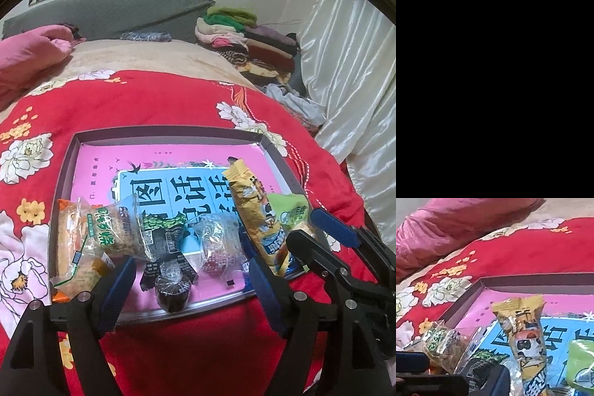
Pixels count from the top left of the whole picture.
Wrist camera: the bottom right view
Query: what's the gap in depth from the yellow packet at (x=532, y=367) to the pink duvet at (x=460, y=215)
(Unit: cm) Reply in plain English.
Result: Relative to the yellow packet at (x=532, y=367), the pink duvet at (x=460, y=215) is further back by 65.3 centimeters.
Query: Let me know the depth of the point at (x=565, y=294). (Unit: cm) Reply in plain English.
Result: The point at (x=565, y=294) has a depth from the camera of 30.3 centimeters.
Query: Work out how far the point at (x=513, y=224) is from the camera's viewpoint. (Unit: cm) Reply in plain English.
Result: The camera is separated from the point at (x=513, y=224) by 88.5 centimeters.
Query: Depth estimate for the point at (x=400, y=330), please. (Unit: cm) Reply in plain English.
Result: Seen from the camera, the point at (x=400, y=330) lies at a depth of 38.1 centimeters.
